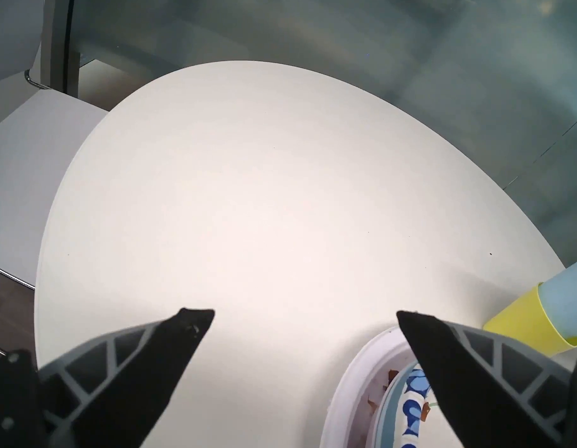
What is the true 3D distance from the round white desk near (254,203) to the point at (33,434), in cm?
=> 26.0 cm
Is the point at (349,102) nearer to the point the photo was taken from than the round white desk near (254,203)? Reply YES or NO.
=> NO
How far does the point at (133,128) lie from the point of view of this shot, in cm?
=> 29.1 cm
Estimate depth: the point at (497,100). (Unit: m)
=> 0.724 m
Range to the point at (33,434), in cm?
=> 4.3 cm
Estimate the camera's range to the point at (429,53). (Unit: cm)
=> 69.0 cm
